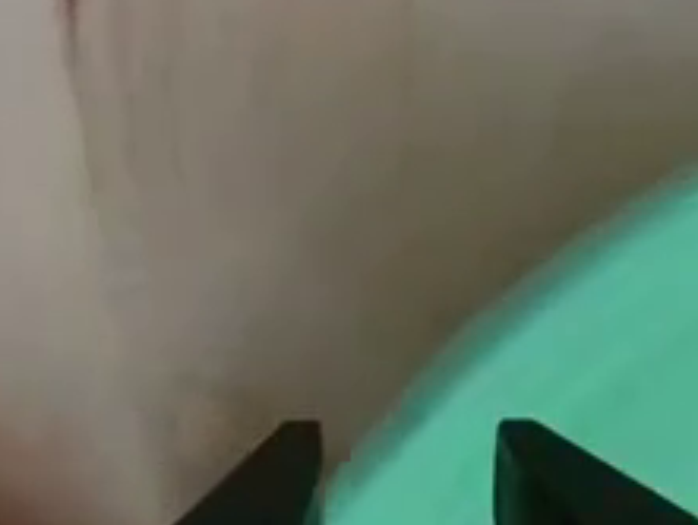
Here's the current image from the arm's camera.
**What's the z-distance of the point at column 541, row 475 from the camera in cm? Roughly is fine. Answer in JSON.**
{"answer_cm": 9}

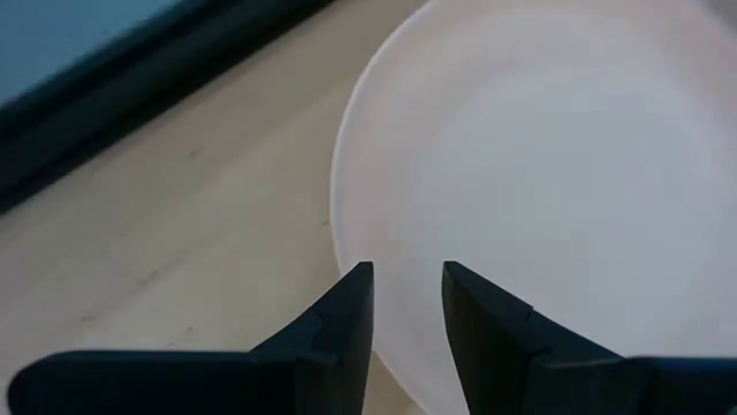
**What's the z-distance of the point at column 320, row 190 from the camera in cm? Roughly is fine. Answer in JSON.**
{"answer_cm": 15}

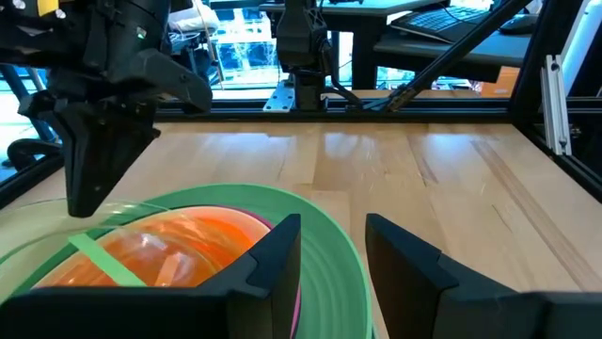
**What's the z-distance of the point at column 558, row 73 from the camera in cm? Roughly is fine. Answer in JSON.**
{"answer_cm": 45}

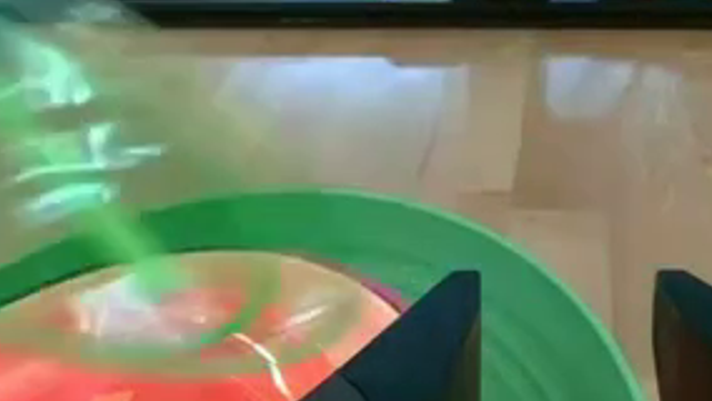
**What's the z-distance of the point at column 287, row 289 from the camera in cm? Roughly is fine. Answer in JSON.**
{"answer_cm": 26}

